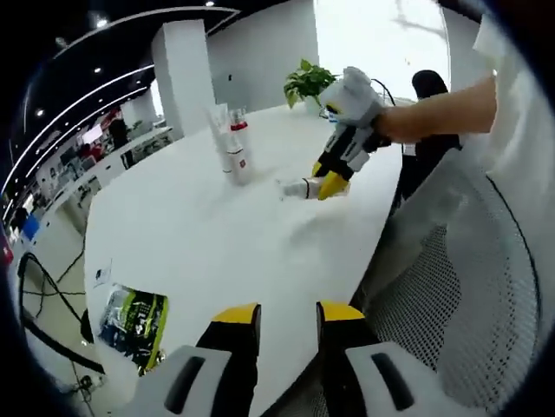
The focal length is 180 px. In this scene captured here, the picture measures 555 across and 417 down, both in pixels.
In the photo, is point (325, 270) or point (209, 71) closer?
point (325, 270)

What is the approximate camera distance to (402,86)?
1476mm

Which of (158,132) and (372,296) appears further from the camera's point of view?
(158,132)

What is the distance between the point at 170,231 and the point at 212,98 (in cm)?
298.4

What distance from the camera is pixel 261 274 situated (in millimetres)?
232

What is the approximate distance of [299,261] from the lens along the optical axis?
0.244 meters

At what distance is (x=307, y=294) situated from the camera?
206 mm

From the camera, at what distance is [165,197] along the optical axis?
1.327 ft

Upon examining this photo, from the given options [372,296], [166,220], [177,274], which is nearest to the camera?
[372,296]

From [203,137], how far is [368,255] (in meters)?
0.950

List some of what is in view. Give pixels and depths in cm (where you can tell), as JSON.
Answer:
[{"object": "potted plant", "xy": [308, 82], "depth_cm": 87.5}, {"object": "bottle", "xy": [295, 187], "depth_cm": 25.7}, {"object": "mesh chair", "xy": [450, 295]}]

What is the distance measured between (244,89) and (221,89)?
59.5 centimetres

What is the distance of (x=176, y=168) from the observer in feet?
1.799

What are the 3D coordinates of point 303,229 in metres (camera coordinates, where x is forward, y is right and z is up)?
(0.287, 0.027, -0.015)

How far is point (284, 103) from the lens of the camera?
98.43 inches

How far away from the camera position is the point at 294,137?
0.644m

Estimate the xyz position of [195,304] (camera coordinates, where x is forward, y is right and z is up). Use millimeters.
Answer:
(198, -117, -109)

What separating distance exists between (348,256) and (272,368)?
17.4 cm
